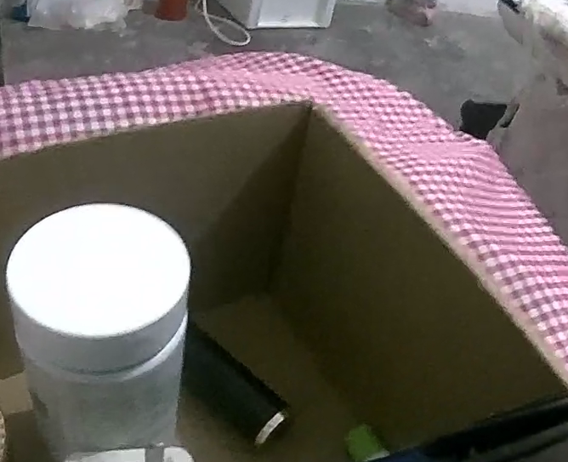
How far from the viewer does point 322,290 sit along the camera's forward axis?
0.288 metres

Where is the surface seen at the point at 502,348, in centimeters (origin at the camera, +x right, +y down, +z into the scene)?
(7.3, 3.6, 20.0)

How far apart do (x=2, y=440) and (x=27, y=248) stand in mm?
75

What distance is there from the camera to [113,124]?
0.401 meters

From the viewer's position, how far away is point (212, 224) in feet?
0.927

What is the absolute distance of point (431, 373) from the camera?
23.3cm

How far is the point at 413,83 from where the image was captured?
1774 mm

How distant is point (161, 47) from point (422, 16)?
95.2 centimetres

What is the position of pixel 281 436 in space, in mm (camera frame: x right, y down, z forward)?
(-1, 90, 271)

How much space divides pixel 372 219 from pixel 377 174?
0.018 m

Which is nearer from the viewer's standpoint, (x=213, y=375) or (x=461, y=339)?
(x=461, y=339)

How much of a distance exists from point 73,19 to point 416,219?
168.0cm

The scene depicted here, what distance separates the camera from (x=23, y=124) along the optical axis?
0.383 meters

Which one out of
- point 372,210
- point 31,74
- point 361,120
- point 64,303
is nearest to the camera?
point 64,303

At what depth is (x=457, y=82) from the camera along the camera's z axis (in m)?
1.856

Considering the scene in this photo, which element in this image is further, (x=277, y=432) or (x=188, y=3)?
(x=188, y=3)

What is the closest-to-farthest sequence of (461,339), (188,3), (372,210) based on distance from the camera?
1. (461,339)
2. (372,210)
3. (188,3)

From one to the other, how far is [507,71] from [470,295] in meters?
2.028

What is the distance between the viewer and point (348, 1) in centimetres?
212.1

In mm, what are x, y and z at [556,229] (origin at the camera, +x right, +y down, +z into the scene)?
(340, -16, 751)

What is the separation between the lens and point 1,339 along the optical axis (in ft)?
0.836

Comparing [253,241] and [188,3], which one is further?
[188,3]

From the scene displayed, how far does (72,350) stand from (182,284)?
0.037 meters
